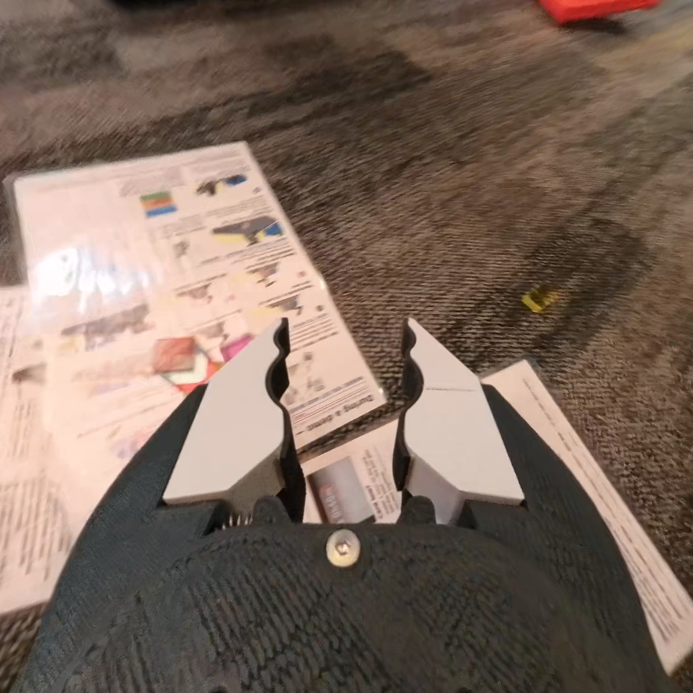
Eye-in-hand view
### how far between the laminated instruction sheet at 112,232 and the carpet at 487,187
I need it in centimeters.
54.1

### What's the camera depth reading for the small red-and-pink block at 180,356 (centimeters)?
29.9

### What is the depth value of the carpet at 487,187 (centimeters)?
47.8

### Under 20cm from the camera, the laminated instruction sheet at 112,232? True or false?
false

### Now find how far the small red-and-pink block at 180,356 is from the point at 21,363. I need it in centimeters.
13.8

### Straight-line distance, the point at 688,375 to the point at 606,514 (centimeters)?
24.6

